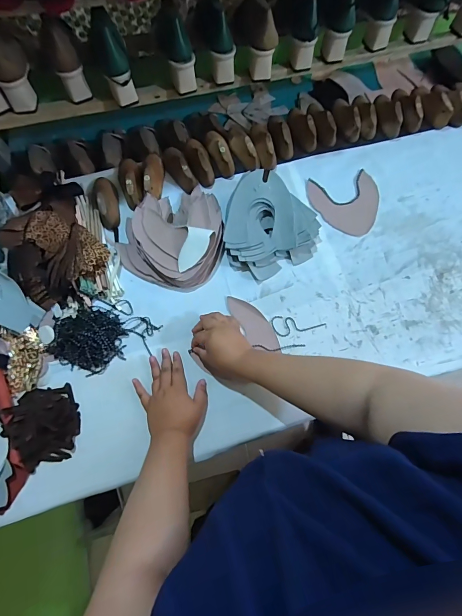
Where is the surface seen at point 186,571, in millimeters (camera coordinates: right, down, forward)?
(-37, 220, 270)

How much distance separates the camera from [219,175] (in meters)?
0.785

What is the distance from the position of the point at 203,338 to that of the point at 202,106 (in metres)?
0.850

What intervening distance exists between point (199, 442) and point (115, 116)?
3.121ft

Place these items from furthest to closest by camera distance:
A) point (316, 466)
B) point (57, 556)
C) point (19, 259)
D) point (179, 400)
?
point (57, 556), point (19, 259), point (179, 400), point (316, 466)

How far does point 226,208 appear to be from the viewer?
2.405 ft

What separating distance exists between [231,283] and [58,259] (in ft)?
1.141

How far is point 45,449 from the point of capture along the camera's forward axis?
57.5 cm

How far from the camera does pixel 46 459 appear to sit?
0.574 metres

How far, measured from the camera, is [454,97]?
0.801 meters

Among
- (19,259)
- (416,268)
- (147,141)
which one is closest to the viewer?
(19,259)

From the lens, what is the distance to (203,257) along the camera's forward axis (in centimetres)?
65.6

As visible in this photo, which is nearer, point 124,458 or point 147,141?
point 124,458

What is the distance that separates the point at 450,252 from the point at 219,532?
2.388 feet

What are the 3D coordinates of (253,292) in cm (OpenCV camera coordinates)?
(4.8, -3.4, 68.9)

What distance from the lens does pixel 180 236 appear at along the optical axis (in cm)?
66.4

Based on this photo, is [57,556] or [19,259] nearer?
[19,259]

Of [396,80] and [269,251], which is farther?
[396,80]

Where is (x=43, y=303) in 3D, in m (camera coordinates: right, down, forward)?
(-0.380, -0.009, 0.652)

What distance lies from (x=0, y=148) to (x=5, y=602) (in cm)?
112.5

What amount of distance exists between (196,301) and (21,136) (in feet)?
2.664

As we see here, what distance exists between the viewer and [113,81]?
25.87 inches

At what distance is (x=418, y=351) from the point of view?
2.116 ft
